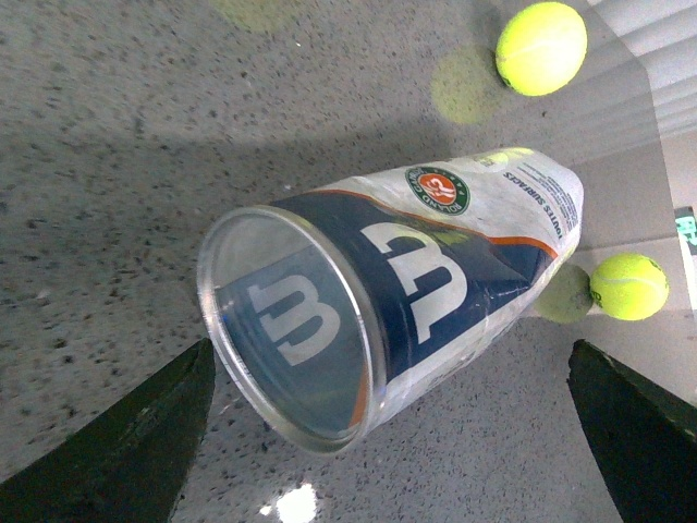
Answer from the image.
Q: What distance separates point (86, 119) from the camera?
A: 0.131 meters
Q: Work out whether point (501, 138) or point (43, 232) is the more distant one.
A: point (501, 138)
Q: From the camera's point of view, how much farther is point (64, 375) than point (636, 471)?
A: 0.035 meters
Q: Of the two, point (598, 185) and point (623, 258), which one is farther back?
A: point (598, 185)
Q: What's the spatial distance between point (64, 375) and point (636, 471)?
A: 0.136 meters
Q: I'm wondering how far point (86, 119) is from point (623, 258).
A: 0.453 meters
